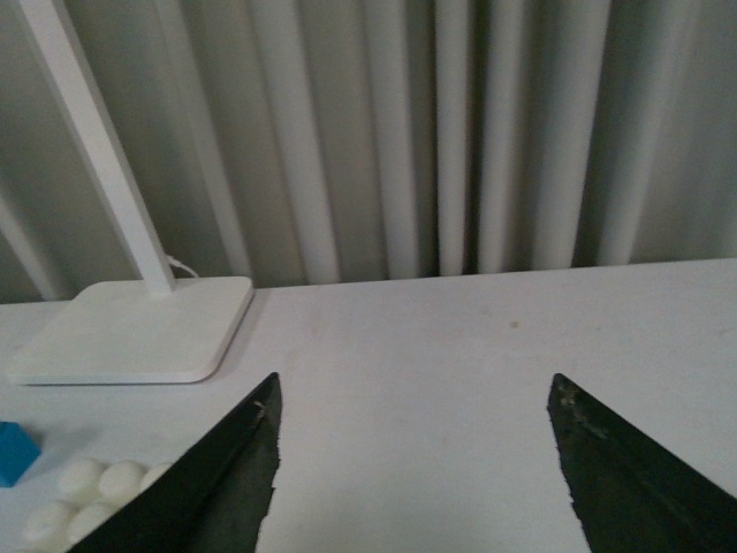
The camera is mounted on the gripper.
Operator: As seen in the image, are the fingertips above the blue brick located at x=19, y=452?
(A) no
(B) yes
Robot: B
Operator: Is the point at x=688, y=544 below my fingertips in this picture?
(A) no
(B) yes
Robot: B
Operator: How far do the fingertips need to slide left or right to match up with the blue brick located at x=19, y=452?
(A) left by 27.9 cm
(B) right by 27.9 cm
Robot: A
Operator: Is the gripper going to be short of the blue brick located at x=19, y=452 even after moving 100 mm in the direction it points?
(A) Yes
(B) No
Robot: A
